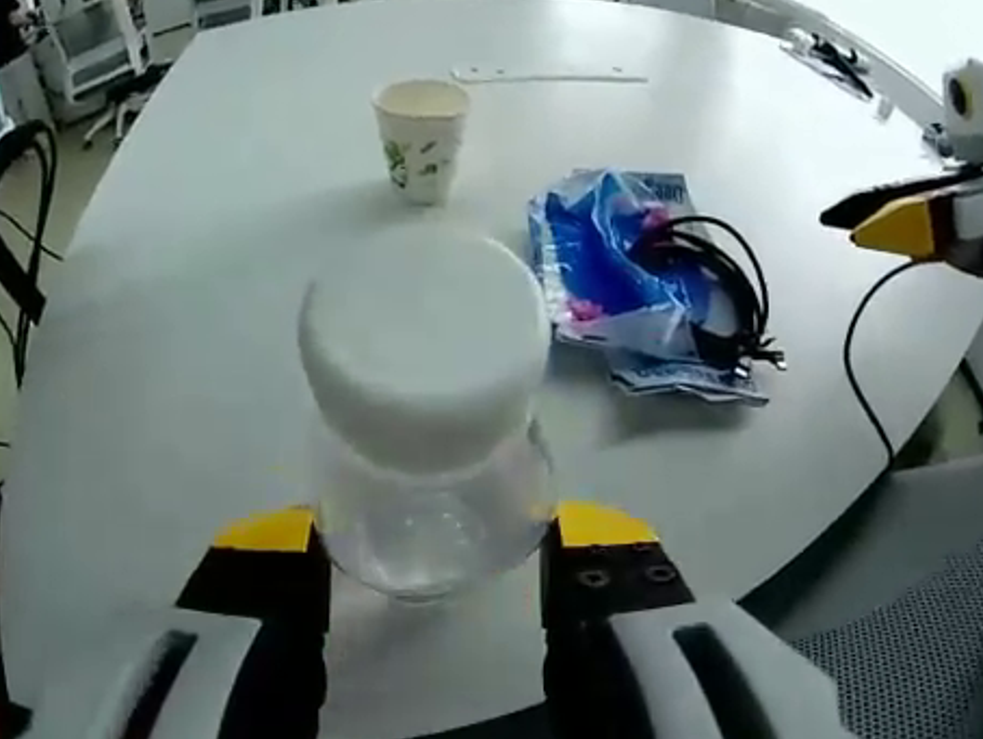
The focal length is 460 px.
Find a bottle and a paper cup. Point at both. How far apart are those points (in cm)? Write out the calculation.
Bottle: at (434, 402), depth ≈ 5.0 cm
Paper cup: at (434, 131), depth ≈ 29.4 cm
Offset in the image plane ≈ 12.9 cm
Depth offset = 29.4 - 5.0 = 24.4 cm
Distance = √(offset in the image plane² + depth offset²) = √(12.9² + 24.4²) = 27.6 cm
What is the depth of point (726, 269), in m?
0.278
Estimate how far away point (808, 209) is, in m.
0.373
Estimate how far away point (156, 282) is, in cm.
29.9
